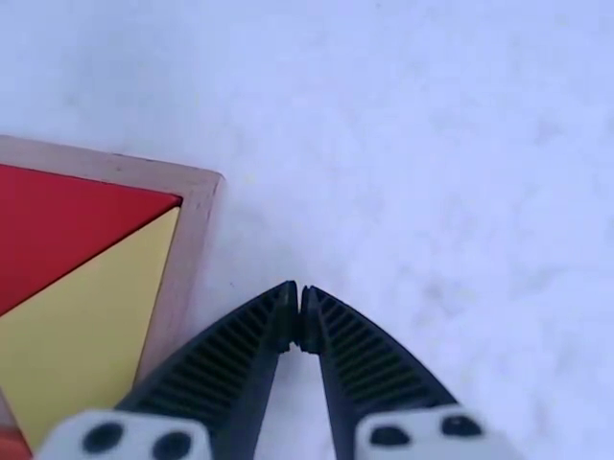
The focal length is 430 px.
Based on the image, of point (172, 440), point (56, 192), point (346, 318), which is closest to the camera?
point (172, 440)

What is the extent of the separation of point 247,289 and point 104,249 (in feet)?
0.146

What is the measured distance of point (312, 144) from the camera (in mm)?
146

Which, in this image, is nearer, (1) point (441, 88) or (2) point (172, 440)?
(2) point (172, 440)

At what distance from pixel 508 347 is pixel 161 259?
0.110 metres

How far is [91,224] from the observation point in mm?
132

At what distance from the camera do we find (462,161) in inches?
5.71

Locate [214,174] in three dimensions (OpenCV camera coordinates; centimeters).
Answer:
(-3.2, -1.7, 13.6)

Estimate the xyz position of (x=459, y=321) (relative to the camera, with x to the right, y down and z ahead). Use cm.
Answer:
(4.5, 2.9, 13.5)

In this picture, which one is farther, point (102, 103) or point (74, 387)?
point (102, 103)

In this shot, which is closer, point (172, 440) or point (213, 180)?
point (172, 440)

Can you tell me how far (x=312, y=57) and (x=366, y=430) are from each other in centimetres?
12.2

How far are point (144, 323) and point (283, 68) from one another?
9.5 cm

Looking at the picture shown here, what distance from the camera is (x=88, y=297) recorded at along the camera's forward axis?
0.129m

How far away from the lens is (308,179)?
0.144 meters

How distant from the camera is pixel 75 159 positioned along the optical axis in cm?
13.6

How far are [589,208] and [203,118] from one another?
0.131 m

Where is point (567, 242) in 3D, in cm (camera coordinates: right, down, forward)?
(8.1, 0.4, 14.0)

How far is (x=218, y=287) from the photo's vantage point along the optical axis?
0.137 metres

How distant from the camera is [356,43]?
6.02 inches

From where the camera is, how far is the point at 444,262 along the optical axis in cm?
13.9

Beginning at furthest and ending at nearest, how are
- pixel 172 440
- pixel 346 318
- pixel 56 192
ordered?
pixel 56 192 > pixel 346 318 > pixel 172 440

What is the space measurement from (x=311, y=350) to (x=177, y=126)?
8.7 centimetres
